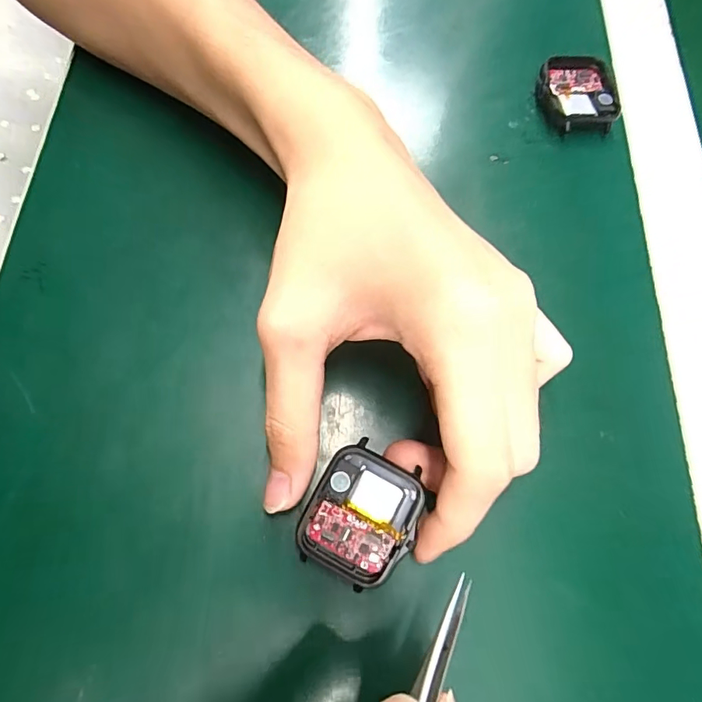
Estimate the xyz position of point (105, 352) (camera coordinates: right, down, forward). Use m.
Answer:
(-0.102, 0.000, 0.196)

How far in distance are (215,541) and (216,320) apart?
8.8 cm

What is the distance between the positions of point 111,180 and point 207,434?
13.6 centimetres

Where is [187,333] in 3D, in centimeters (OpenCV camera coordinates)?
(-6.9, -0.7, 19.9)

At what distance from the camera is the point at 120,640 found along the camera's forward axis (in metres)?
0.164

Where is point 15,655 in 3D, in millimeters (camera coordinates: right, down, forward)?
(-113, 103, 160)

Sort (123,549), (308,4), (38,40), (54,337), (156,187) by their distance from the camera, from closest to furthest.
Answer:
1. (123,549)
2. (54,337)
3. (156,187)
4. (308,4)
5. (38,40)

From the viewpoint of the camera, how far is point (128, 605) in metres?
0.167

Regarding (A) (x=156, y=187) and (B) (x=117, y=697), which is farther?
(A) (x=156, y=187)

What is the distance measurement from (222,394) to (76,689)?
109mm

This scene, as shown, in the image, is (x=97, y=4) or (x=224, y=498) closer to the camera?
(x=224, y=498)

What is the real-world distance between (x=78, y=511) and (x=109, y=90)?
204 mm

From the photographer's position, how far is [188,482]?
7.09 inches

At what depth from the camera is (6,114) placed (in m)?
1.139

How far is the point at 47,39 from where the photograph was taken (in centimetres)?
115.0

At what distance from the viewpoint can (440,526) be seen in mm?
155

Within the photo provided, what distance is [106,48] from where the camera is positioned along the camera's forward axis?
22.4cm

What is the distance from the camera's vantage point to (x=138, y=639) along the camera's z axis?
6.48 inches

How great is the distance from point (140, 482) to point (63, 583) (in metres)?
0.041

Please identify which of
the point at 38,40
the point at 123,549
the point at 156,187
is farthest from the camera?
the point at 38,40

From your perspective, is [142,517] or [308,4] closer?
[142,517]

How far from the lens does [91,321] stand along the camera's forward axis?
0.202m

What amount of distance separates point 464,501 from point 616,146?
21.3 cm
